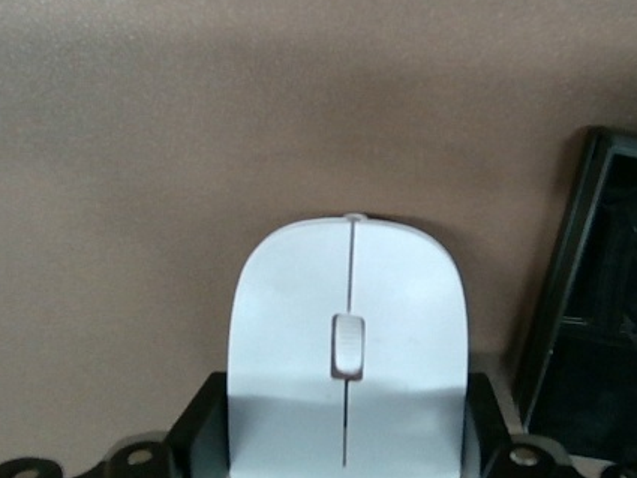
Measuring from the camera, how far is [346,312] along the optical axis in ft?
0.437

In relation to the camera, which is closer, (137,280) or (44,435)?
(137,280)

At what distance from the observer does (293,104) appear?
0.137 m

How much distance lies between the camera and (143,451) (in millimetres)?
123

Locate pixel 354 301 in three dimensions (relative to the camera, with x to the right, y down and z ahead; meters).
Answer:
(0.008, 0.014, 0.133)

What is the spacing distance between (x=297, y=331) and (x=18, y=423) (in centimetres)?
9.5

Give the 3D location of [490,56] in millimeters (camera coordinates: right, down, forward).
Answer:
(40, -42, 128)

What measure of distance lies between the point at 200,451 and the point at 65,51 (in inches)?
3.83

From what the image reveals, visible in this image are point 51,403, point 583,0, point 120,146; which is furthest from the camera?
point 51,403

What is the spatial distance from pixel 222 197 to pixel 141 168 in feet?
0.068

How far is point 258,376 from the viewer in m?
0.139

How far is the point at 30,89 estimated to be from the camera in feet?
0.472

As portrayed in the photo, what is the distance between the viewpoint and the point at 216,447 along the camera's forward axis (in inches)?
5.82

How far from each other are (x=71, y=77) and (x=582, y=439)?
15.4 centimetres

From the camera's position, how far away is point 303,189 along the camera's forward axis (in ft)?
0.472

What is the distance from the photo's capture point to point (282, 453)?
0.143 metres

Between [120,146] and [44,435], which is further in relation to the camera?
[44,435]

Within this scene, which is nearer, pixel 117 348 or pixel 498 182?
pixel 498 182

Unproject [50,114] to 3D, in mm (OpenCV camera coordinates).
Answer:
(-64, -30, 145)

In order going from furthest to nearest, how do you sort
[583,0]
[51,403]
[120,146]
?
[51,403]
[120,146]
[583,0]

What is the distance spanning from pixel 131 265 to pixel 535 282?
104 millimetres

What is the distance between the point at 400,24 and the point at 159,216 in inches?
2.98

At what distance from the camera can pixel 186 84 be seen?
139 millimetres
